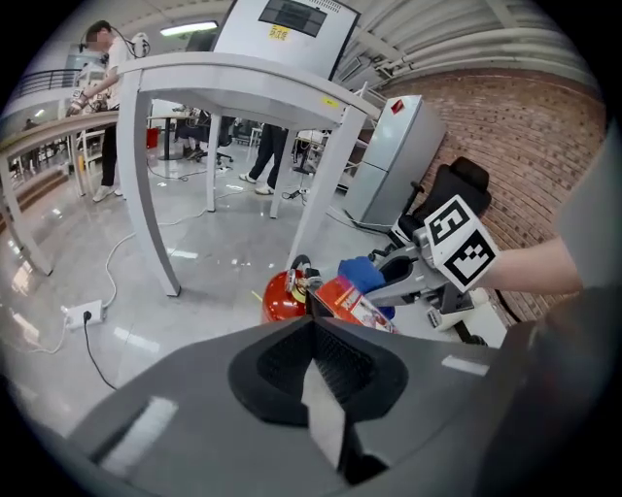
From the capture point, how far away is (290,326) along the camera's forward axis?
0.088 m

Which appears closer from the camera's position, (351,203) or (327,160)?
(327,160)

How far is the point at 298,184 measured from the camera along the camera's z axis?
2292 mm

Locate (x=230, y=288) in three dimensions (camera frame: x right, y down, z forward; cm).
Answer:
(-35.7, 19.7, 61.6)

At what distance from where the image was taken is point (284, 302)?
22.4 cm

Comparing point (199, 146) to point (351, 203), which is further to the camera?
point (199, 146)

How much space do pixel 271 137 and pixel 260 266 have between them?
1300 mm

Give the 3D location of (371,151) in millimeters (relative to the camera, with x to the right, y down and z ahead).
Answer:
(718, -1076, 1433)

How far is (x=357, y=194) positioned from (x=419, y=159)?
800 millimetres

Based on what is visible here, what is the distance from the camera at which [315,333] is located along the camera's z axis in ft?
0.324

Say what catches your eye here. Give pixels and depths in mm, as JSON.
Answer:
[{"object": "extinguisher", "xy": [279, 298], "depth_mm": 228}]

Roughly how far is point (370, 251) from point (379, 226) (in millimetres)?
549

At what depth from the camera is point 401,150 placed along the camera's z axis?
111.9 centimetres

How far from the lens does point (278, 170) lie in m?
1.416

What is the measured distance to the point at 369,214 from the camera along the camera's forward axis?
1534 millimetres

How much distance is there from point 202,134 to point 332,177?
2673 millimetres

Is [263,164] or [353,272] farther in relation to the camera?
[263,164]

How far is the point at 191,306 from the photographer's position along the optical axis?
485 mm
